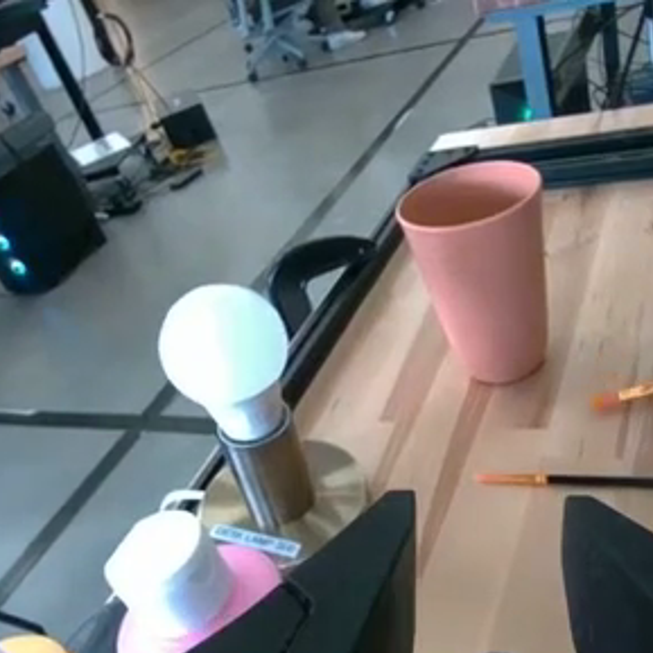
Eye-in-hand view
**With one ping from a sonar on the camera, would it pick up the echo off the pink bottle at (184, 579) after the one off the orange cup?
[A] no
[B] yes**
[A] no

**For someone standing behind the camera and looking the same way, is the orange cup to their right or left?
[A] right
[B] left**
[A] right

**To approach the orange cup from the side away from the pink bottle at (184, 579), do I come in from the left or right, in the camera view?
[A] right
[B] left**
[A] right

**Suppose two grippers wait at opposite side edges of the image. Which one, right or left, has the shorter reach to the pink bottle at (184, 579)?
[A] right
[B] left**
[B] left

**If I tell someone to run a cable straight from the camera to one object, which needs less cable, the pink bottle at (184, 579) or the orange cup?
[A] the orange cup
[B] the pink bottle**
[B] the pink bottle

